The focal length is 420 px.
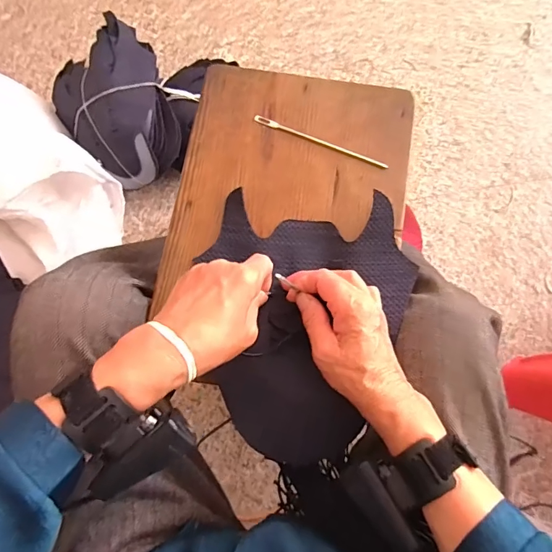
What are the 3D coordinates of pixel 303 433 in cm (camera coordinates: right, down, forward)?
(2.7, 15.0, 40.2)

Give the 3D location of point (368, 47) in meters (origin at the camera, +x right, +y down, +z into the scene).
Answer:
(0.210, -0.516, 0.939)

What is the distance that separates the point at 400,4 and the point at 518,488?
3.413 feet

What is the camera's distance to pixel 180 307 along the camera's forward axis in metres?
0.320

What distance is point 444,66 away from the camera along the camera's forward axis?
91.6 cm

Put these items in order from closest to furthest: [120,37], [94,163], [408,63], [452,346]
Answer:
[452,346] → [94,163] → [120,37] → [408,63]

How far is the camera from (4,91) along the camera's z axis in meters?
0.704

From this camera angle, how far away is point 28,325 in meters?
0.360

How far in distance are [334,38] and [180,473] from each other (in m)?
0.931

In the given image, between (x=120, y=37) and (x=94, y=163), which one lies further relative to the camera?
(x=120, y=37)

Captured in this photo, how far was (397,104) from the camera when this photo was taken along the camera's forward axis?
1.436 ft

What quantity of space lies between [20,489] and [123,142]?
0.659 metres

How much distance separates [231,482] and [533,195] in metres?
0.818

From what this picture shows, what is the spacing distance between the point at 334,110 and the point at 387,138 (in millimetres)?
66

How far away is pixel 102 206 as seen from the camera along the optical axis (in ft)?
2.460

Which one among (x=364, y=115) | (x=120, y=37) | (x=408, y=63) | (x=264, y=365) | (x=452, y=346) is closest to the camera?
(x=452, y=346)

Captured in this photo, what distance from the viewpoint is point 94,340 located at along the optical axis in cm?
37.0

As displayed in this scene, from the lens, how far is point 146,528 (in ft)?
1.206

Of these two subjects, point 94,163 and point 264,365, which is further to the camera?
point 94,163

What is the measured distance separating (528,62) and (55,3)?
3.479 ft

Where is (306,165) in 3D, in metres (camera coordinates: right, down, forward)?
(0.033, -0.115, 0.438)

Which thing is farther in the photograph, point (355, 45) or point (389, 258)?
point (355, 45)

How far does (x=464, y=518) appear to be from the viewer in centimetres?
26.6
